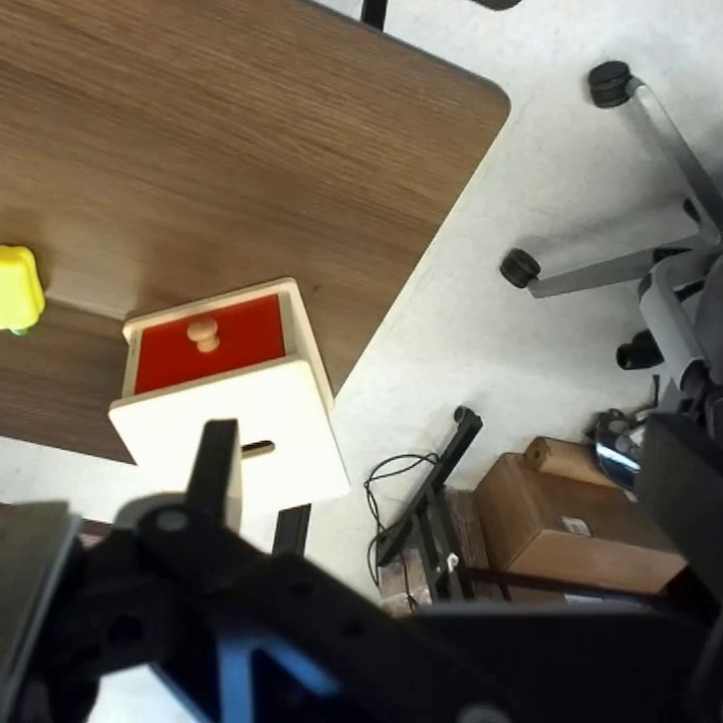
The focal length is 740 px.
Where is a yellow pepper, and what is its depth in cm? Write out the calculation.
Position in the image: (8, 287)
Endpoints: (8, 246), (12, 333)
Size in pixels = sqrt((12 - 8)^2 + (333 - 246)^2) = 87 px
Real size: about 6.3 cm
Depth = focal length * real size / size in pixels = 740 * 6.3 / 87 = 53.6 cm
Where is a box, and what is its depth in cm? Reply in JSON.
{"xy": [284, 417], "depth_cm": 55.2}
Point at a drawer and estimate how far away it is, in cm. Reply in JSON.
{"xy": [254, 336], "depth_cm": 55.3}
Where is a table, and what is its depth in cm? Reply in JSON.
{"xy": [239, 151], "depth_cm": 52.3}
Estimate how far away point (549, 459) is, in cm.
191.8
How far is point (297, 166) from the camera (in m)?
0.533
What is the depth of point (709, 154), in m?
1.410
